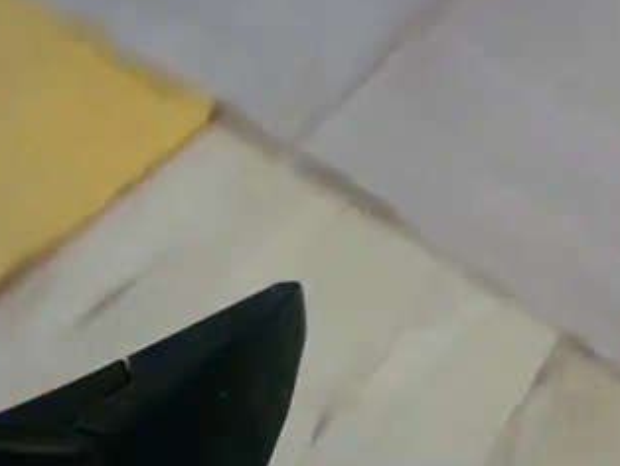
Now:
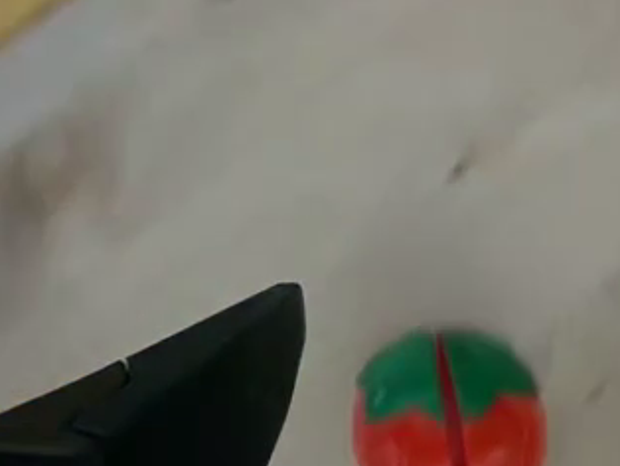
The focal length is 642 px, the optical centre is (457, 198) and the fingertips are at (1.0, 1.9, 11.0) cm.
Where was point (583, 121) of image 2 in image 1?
[416, 360]
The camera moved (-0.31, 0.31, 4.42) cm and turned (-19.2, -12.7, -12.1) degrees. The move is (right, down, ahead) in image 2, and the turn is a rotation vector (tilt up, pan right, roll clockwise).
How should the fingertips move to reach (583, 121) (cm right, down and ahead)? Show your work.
In image 1: (416, 360)
Lens distortion: small
Without the rotation = (416, 360) rotated by (19.2, 12.7, 12.1) degrees = (549, 146)
Disparity in x = 549 - 583 = -34 px
Pixels from centre = 549 - 457 = 92 px
Depth = (focal length × move right - pixels from centre × move ahead) / disparity = (642 × (-0.31) - 92 × 4.42) / (-34) = (-199.02 - 406.64) / (-34) = -605.66 / (-34) = 17.8 cm
Right of the camera = (x - centre x) × depth / focal length = (583 - 457) × 17.8 / 642 = 3.5 cm
Down from the camera = (y - centre y) × depth / focal length = (121 - 198) × 17.8 / 642 = -2.1 cm
From the fingertips = (right, down, depth) - fingertips = (3.5, -2.1, 17.8) - (1.0, 1.9, 11.0) = (2.5, -4.0, 6.8) cm
If I closed now, would that point be between the fingertips? no
